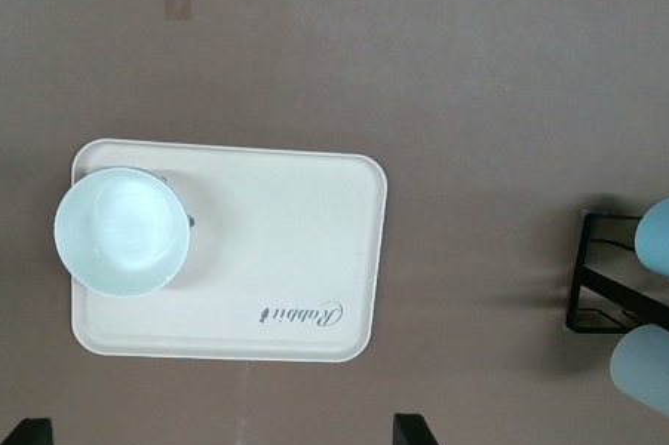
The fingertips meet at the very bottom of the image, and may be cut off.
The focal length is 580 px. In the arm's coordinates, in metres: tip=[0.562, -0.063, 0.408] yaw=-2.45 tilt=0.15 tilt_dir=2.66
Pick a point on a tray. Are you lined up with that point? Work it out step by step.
Tray: at (289, 246)
Spot straight below the gripper: (227, 179)
Error right in the picture ≈ 0.061 m
Error up in the picture ≈ -0.072 m
Picture right, in the arm's axes = (cos(yaw), sin(yaw)) = (cos(-2.45), sin(-2.45)) = (-0.770, -0.638)
Picture up, in the arm's axes = (-sin(yaw), cos(yaw)) = (0.638, -0.770)
Move = error right × picture right + error up × picture up = 0.061 × (-0.770, -0.638) + (-0.072) × (0.638, -0.770) = (-0.093, 0.017) m
Target = tip + move = (0.562, -0.063) + (-0.093, 0.017) = (0.469, -0.046) m
Length of the move = √((-0.093)² + 0.017²) = 0.095 m
Lined up (within 0.02 m)? 0.095 ≥ 0.02, so no
